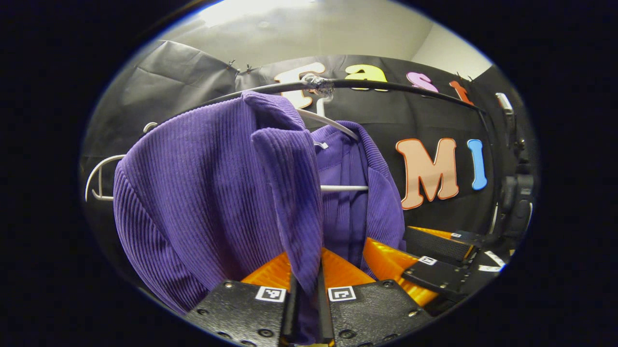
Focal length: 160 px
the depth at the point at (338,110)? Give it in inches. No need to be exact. 21 inches.
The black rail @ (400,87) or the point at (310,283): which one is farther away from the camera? The black rail @ (400,87).
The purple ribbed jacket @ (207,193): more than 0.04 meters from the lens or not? Yep.
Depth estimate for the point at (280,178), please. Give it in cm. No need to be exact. 8 centimeters.
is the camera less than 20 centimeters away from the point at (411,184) Nope.
